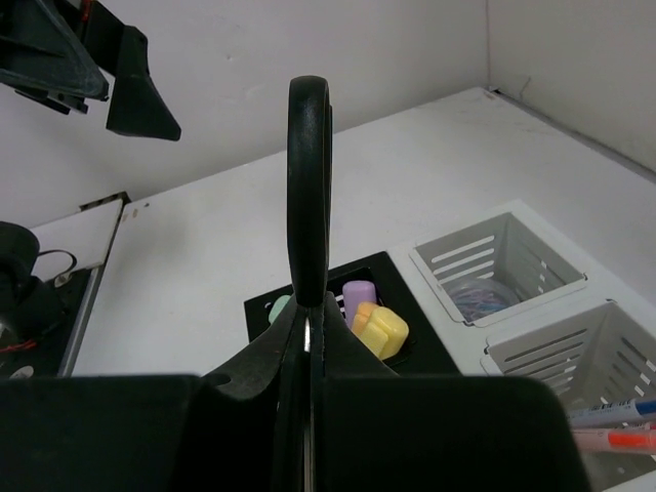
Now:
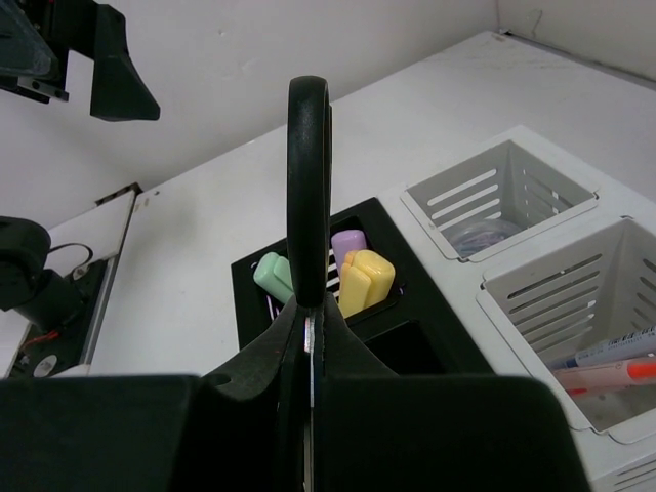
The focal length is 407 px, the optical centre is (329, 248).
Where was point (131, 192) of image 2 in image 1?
[119, 201]
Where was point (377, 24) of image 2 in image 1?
[379, 67]
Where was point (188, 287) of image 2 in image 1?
[177, 307]
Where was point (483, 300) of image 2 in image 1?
[486, 364]
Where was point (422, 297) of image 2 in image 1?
[432, 356]
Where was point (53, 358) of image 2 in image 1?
[29, 369]
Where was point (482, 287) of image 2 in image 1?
[486, 352]
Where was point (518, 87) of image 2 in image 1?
[505, 146]
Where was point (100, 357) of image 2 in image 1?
[82, 370]
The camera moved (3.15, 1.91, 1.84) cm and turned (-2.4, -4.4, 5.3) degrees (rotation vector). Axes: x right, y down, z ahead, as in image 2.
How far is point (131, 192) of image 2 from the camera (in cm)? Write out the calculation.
Match in image 1: (119, 201)
Lens distortion: small
With the camera's turn undone = (119, 201) rotated by (2.4, 4.4, -5.3) degrees = (152, 203)
Shift in x = 152 - 131 = 21 px
Pixels from centre = 152 - 329 = -177 px
Depth = (focal length × move right - pixels from centre × move ahead) / shift = (407 × 3.15 - (-177) × 1.84) / 21 = (1282.05 - (-325.68)) / 21 = 1607.73 / 21 = 76.6 cm
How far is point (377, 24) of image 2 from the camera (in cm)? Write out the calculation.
Match in image 1: (379, 67)
Lens distortion: small
With the camera's turn undone = (379, 67) rotated by (2.4, 4.4, -5.3) degrees = (394, 39)
Shift in x = 394 - 377 = 17 px
Pixels from centre = 394 - 329 = 65 px
Depth = (focal length × move right - pixels from centre × move ahead) / shift = (407 × 3.15 - 65 × 1.84) / 17 = (1282.05 - 119.6) / 17 = 1162.45 / 17 = 68.4 cm
